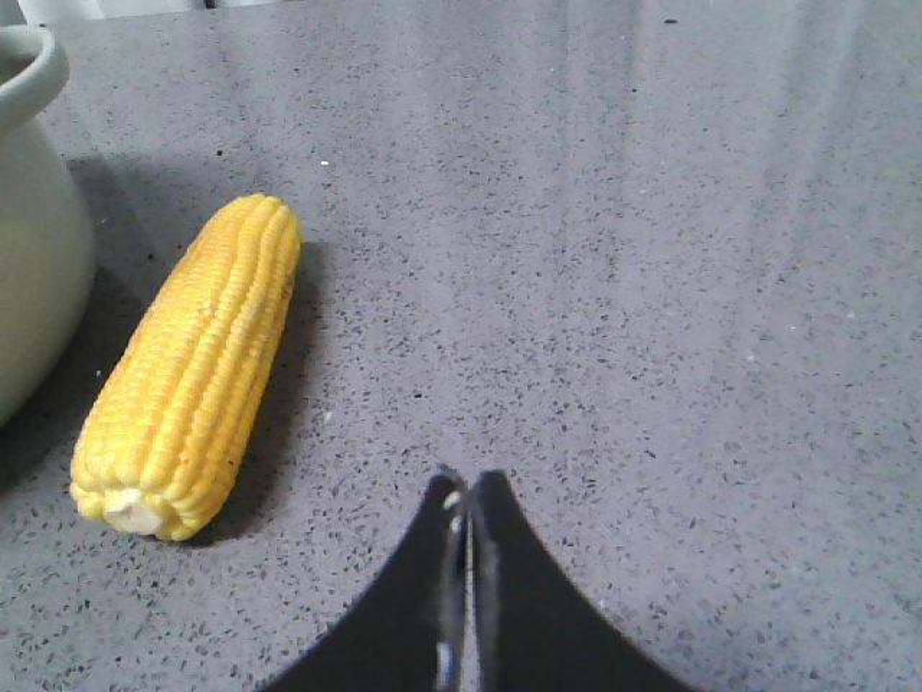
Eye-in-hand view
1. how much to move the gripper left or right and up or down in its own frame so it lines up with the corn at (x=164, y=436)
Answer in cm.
The gripper should go 9cm left and 4cm down.
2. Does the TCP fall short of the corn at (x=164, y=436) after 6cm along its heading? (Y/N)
Y
